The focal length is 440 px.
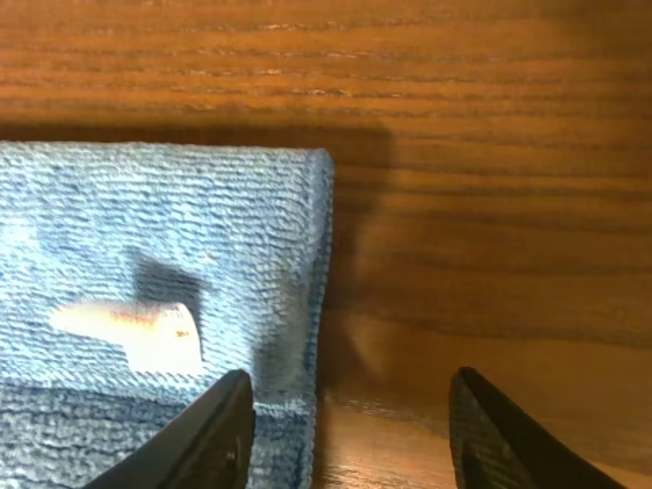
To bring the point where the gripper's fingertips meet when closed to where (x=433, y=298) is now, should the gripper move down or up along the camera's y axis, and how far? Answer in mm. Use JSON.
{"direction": "up", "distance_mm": 21}

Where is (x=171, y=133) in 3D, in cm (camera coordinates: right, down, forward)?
(-4.4, -3.2, 12.9)

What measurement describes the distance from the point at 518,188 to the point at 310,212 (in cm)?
5.3

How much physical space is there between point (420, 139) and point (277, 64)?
0.05 m

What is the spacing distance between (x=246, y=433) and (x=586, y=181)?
0.10 m

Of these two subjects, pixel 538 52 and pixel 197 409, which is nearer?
pixel 197 409

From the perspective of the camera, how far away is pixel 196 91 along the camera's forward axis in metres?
0.13

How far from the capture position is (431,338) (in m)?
0.11

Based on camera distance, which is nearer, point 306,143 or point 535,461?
point 535,461

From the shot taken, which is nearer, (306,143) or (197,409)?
(197,409)

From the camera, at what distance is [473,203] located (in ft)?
0.36

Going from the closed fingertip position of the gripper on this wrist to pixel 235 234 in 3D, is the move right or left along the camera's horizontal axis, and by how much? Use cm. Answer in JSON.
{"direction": "left", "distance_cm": 2.4}

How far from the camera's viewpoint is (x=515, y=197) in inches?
4.24

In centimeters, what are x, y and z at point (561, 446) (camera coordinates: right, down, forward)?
(3.4, 2.9, 6.2)

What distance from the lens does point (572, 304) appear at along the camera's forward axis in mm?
103

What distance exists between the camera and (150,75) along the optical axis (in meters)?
0.13

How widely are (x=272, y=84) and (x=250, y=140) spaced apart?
17 millimetres

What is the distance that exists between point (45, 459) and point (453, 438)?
0.10 meters

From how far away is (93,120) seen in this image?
0.443 ft

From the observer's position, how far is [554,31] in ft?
0.36

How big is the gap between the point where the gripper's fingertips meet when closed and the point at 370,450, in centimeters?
2.5

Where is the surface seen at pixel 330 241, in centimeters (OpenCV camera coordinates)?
(0.1, -0.1, 11.2)

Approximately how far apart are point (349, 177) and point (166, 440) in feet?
0.24

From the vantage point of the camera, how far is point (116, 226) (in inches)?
4.21

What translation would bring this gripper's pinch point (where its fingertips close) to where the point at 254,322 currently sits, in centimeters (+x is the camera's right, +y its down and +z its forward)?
(-2.0, -1.7, 0.7)
